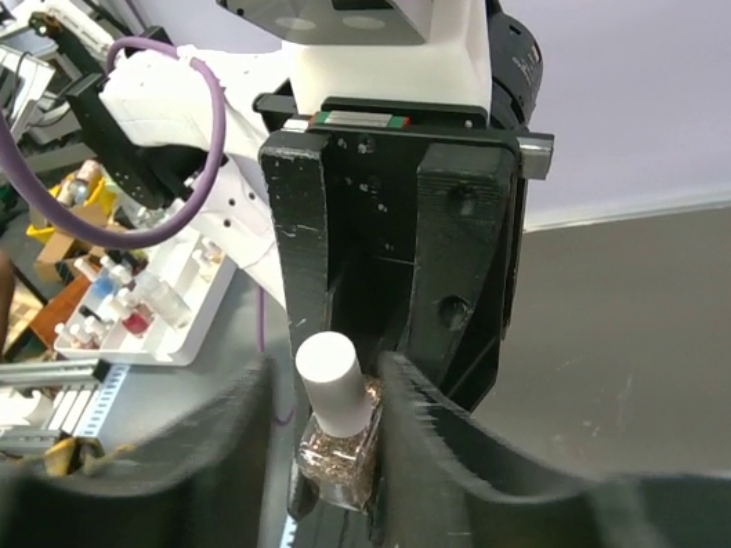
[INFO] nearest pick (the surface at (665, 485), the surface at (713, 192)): the surface at (665, 485)
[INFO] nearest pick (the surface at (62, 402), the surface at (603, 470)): the surface at (603, 470)
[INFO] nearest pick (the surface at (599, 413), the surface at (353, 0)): the surface at (353, 0)
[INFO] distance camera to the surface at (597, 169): 72.5 cm
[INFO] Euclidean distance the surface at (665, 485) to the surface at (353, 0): 10.8 cm
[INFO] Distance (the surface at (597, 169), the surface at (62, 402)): 85.8 cm
